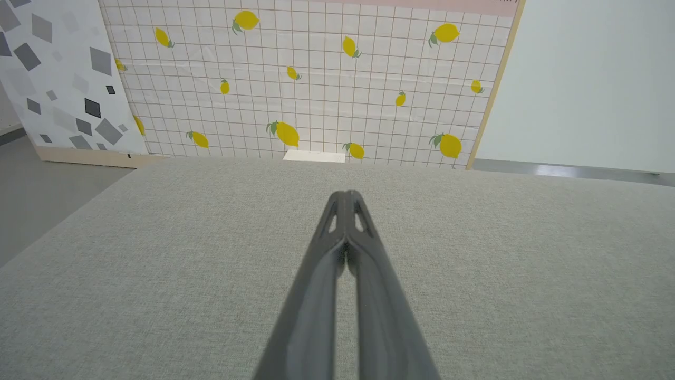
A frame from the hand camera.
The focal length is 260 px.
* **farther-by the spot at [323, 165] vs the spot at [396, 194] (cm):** 7.5
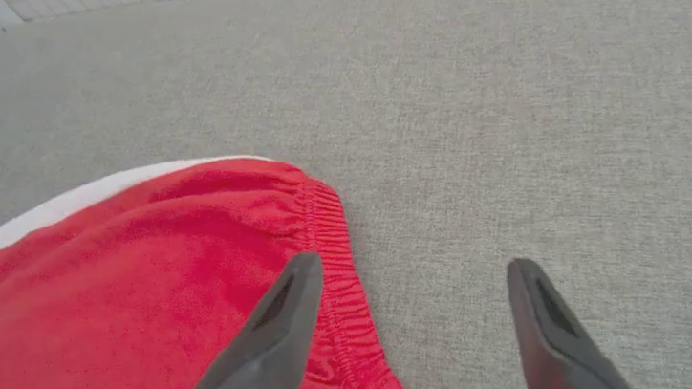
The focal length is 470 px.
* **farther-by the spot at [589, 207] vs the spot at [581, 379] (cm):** 10.6
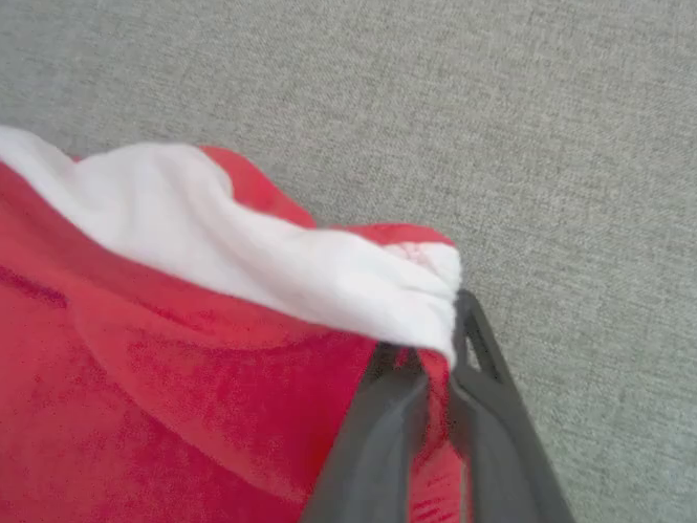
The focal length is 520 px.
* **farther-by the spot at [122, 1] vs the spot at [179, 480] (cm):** 5.5
